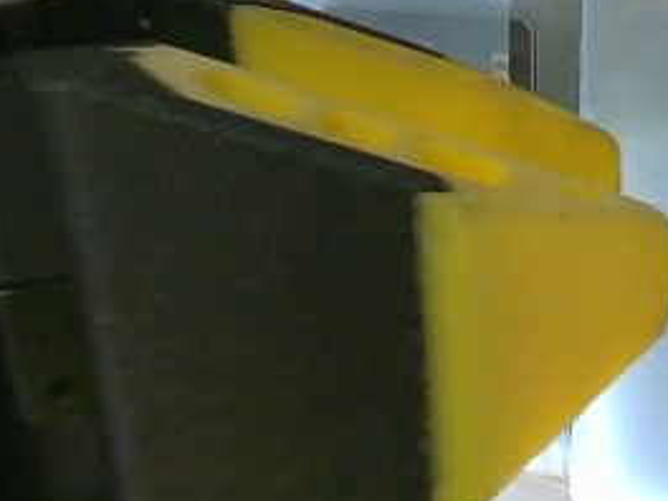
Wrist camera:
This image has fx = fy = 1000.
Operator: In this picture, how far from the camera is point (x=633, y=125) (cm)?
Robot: Looks like 16.1 cm.
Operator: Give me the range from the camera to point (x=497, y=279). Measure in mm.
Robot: Estimated at 93 mm.
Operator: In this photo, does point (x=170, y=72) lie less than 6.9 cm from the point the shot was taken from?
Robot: nope
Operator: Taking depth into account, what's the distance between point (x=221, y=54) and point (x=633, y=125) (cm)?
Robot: I'd say 6.7 cm.
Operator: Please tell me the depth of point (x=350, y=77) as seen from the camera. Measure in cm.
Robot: 14.7 cm from the camera.
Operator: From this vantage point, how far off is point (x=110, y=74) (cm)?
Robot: Roughly 9.4 cm from the viewpoint.
